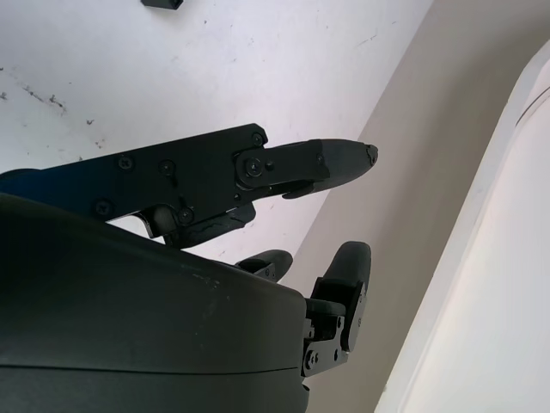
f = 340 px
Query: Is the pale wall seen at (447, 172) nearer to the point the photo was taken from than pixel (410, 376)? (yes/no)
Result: No.
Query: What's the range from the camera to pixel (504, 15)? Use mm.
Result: 792 millimetres.
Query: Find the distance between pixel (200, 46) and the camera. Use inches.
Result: 12.6 inches.
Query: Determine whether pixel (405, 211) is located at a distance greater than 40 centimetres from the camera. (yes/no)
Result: Yes.
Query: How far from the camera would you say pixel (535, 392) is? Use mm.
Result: 621 millimetres.
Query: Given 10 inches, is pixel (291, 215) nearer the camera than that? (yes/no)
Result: No.
